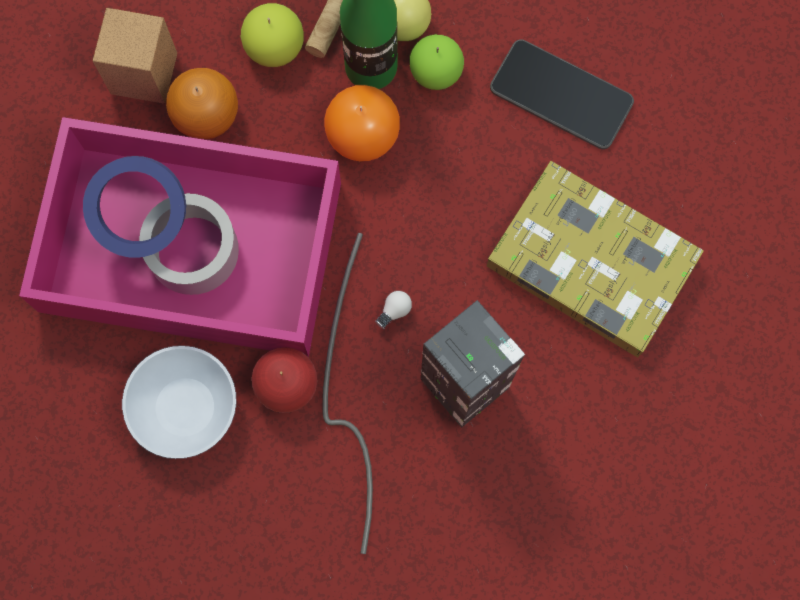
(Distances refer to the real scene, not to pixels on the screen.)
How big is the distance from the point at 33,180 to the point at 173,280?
21.9 cm

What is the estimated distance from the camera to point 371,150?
144.1cm

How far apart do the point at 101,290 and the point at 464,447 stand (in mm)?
431

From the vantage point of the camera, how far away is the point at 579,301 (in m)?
1.423

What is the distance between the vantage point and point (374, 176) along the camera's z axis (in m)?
1.490

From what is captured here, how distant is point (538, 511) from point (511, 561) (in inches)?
2.34

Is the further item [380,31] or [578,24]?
[578,24]

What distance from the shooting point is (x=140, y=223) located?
58.05 inches

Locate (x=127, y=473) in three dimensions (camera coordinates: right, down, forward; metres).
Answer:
(-0.289, 0.184, 1.413)

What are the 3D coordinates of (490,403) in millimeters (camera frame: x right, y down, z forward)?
(97, 111, 1427)

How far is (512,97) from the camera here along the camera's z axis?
1.504 m

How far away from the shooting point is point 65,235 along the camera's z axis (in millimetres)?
1471

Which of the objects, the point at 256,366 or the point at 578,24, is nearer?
the point at 256,366

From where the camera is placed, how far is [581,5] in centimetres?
153.9

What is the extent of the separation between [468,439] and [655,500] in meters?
0.207

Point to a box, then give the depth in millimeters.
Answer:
(469, 363), 1248 millimeters

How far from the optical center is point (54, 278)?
146.0 cm

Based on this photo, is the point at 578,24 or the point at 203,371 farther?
the point at 578,24
